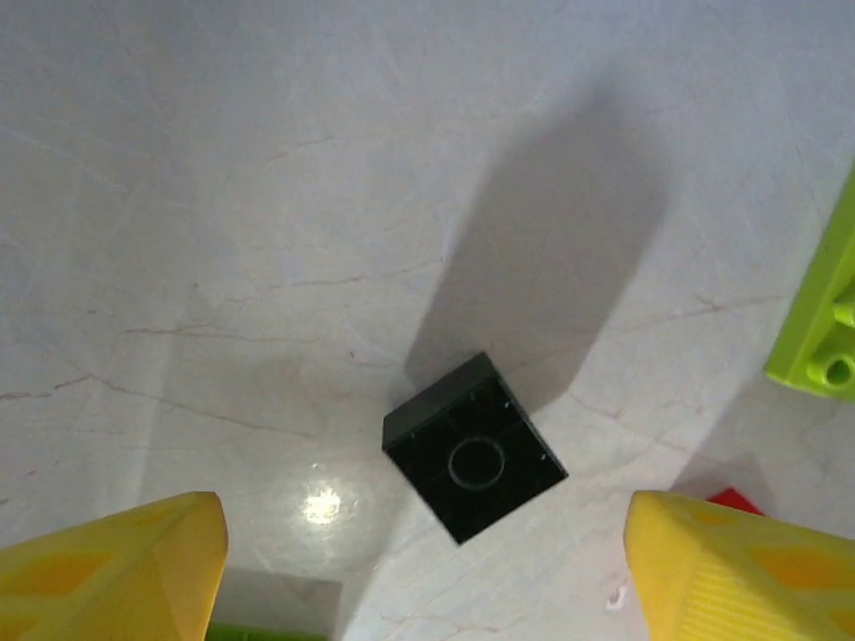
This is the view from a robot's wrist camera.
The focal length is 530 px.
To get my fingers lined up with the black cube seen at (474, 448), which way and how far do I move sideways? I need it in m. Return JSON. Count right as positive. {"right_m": 0.012}
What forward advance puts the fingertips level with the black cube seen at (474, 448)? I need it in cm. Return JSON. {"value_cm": 2.8}
